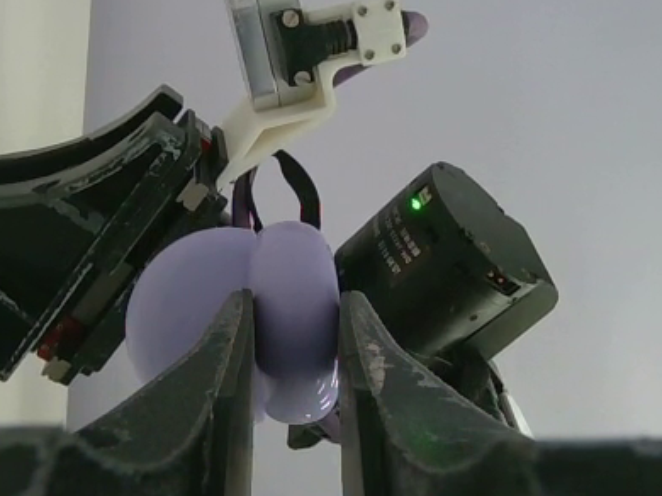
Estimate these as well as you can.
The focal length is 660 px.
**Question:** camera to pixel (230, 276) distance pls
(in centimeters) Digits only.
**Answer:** 15.6

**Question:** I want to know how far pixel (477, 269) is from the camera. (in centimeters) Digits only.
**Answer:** 21.7

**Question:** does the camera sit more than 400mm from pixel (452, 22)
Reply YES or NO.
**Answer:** YES

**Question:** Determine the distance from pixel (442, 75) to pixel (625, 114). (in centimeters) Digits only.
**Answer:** 26.0

